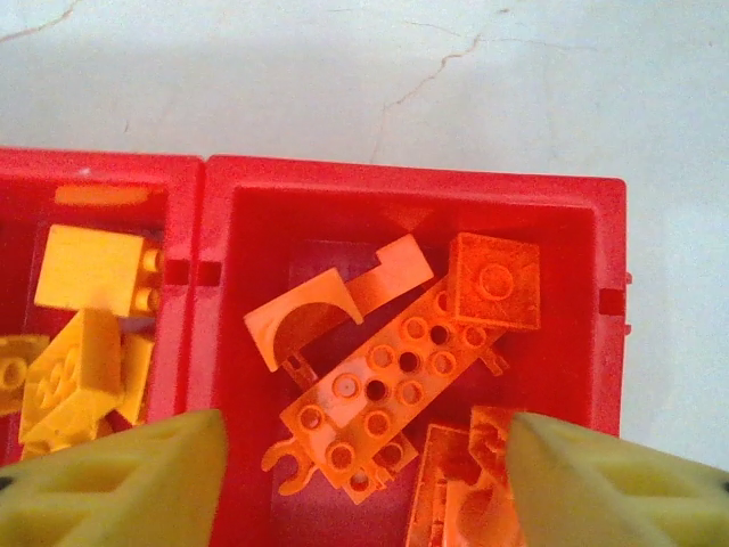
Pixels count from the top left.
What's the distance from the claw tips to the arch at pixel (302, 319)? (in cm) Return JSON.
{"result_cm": 6.0}
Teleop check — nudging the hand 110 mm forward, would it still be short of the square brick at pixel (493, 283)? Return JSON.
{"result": false}
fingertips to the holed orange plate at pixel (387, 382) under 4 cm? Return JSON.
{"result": false}
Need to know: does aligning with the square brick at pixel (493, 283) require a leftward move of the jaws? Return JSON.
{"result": false}
